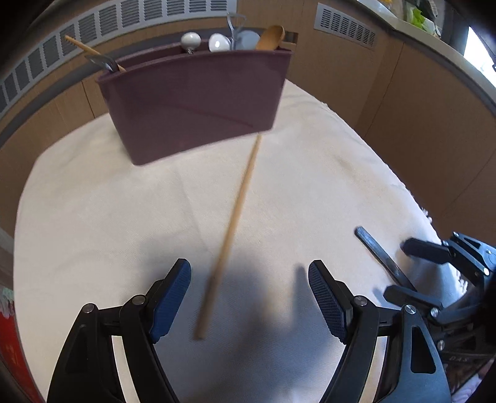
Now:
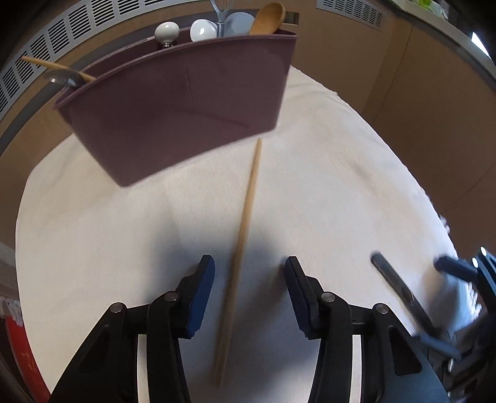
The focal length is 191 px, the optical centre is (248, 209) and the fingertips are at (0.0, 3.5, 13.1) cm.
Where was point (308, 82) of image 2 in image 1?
[302, 94]
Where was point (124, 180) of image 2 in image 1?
[141, 158]
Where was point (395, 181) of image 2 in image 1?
[375, 172]
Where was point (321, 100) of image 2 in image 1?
[312, 109]
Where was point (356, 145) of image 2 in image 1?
[340, 144]
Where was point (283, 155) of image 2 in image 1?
[278, 148]
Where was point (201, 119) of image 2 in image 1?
[214, 114]
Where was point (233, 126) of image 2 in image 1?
[239, 124]
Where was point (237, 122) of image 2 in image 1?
[243, 122]
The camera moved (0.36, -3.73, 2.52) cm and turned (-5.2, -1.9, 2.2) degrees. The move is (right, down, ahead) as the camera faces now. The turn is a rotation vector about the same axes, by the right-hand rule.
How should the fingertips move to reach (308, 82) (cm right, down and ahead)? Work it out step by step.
Same point in image 1: (302, 94)
Lens distortion: too large to triangulate
Depth ≈ 22.9 cm
Right of the camera ≈ 8.9 cm
Down from the camera ≈ -18.9 cm
Offset = (right, down, depth) - fingertips = (8.9, -18.9, 22.9) - (0.0, 3.5, 13.1) = (8.9, -22.4, 9.8) cm
If I closed now, would that point be between the fingertips? no
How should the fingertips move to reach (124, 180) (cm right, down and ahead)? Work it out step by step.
Same point in image 1: (141, 158)
Lens distortion: large, but it mostly cancels out here
Corrected for the turn = (141, 158) rotated by (5.2, 1.9, -2.2) degrees = (144, 144)
Shift in y = 144 - 180 = -36 px
Pixels from centre = 144 - 209 = -65 px
Depth = (focal length × move down - pixels from centre × move ahead) / shift = (191 × (-3.73) - (-65) × 2.52) / (-36) = (-712.43 - (-163.8)) / (-36) = -548.63 / (-36) = 15.2 cm
Right of the camera ≈ -11.8 cm
Down from the camera ≈ -2.8 cm
Offset = (right, down, depth) - fingertips = (-11.8, -2.8, 15.2) - (0.0, 3.5, 13.1) = (-11.8, -6.3, 2.1) cm
If I closed now, would that point be between the fingertips? no
